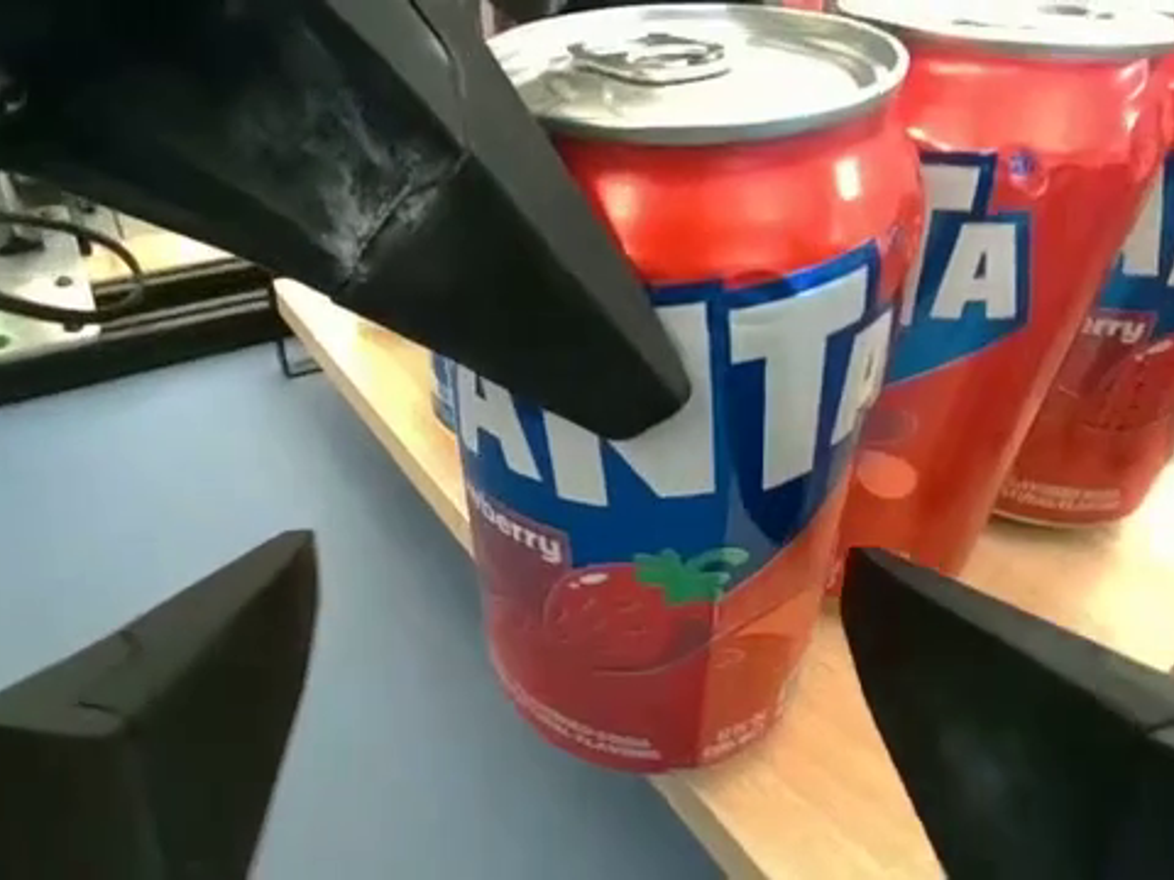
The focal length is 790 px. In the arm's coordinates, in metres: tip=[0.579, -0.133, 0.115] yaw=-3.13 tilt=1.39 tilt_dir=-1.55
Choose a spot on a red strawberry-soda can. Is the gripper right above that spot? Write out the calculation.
Red strawberry-soda can: at (651, 539)
Spot straight below the gripper: (590, 576)
Offset right in the picture ≈ 0.007 m
Offset up in the picture ≈ -0.002 m
Picture right, in the arm's axes = (cos(yaw), sin(yaw)) = (cos(-3.13), sin(-3.13)) = (-1.000, -0.012)
Picture up, in the arm's axes = (-sin(yaw), cos(yaw)) = (0.012, -1.000)
Move = offset right · picture right + offset up · picture up = 0.007 · (-1.000, -0.012) + (-0.002) · (0.012, -1.000) = (-0.007, 0.002) m
Target = tip + move = (0.579, -0.133) + (-0.007, 0.002) = (0.572, -0.131) m
Distance to move = √((-0.007)² + 0.002²) = 0.007 m
Lined up (within 0.02 m)? 0.007 < 0.02, so yes
